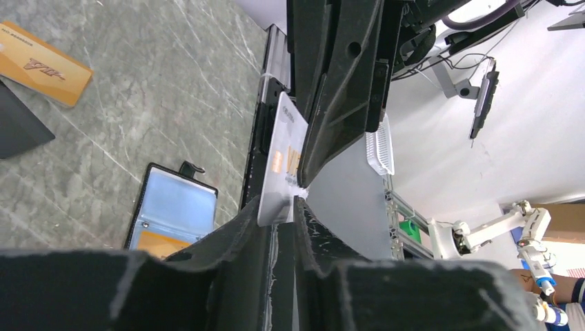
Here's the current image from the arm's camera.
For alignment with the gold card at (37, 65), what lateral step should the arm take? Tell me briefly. About 10.4 in left, I think.
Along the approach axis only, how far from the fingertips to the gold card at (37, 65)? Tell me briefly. Around 7.7 in forward.
